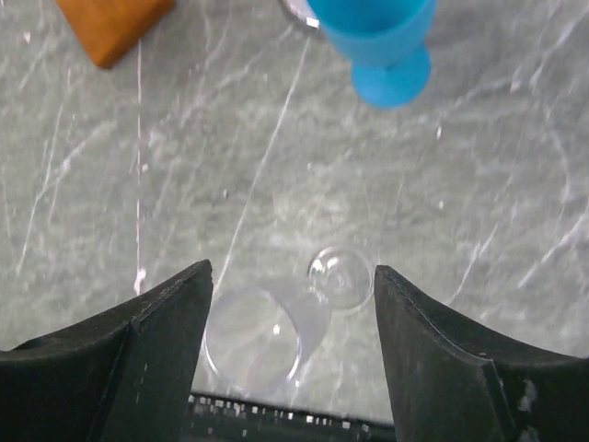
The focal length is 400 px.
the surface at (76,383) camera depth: 6.4 cm
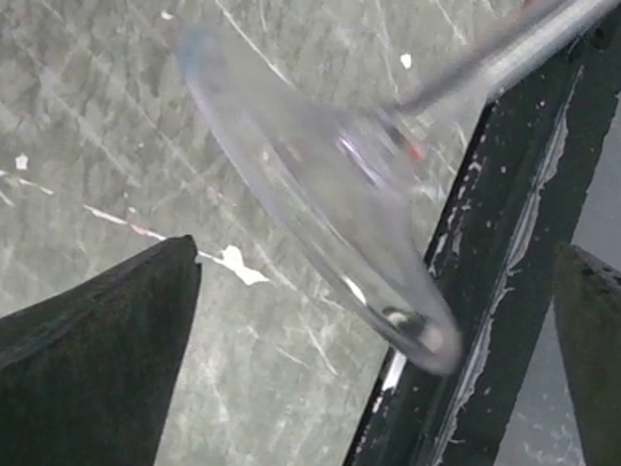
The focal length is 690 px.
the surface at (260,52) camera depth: 42.3 cm
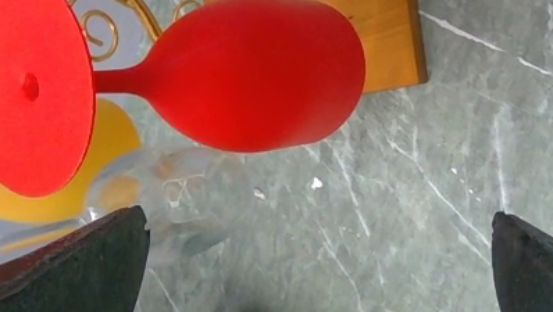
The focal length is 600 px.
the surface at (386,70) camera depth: 47.5 cm
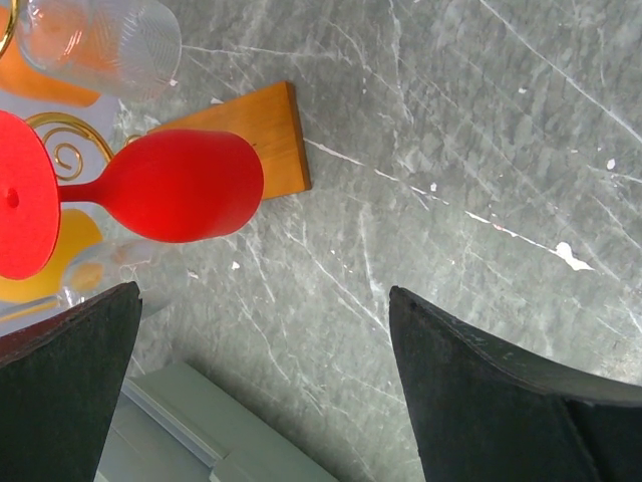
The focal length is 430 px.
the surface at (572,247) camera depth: 40.1 cm
